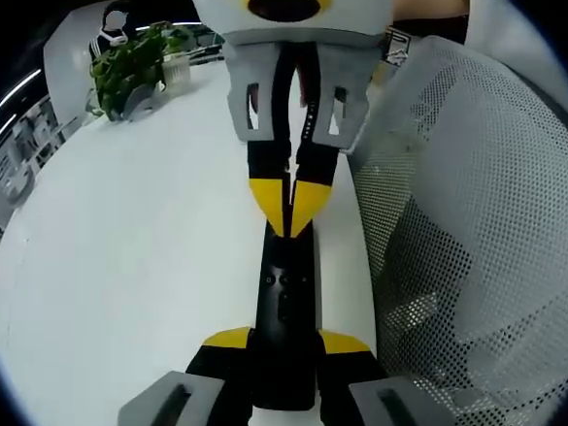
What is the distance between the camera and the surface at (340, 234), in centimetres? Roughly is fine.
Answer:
Close to 17 cm.
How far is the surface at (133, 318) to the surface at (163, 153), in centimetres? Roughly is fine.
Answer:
Around 24 cm.
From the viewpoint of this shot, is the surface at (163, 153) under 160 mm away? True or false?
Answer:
false
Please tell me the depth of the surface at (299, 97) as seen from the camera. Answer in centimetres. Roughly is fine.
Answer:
Looks like 41 cm.
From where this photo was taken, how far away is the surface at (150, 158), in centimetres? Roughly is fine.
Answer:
I'd estimate 26 cm.
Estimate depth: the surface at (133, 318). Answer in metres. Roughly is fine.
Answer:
Close to 0.12 m.
